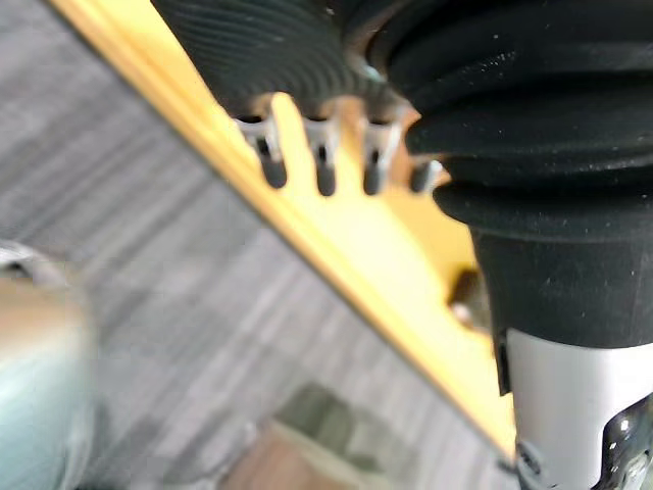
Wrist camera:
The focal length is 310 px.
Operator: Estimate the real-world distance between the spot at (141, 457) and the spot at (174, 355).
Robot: I'd say 0.157 m.
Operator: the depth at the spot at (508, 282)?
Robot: It's about 0.077 m away.
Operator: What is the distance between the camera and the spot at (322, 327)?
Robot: The depth is 0.687 m.
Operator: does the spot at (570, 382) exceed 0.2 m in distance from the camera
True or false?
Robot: false
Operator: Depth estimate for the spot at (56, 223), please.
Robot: Its depth is about 0.417 m.
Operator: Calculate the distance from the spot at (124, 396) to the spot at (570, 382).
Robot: That's roughly 0.570 m.
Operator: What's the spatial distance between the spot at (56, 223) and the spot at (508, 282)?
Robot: Somewhere around 0.541 m.
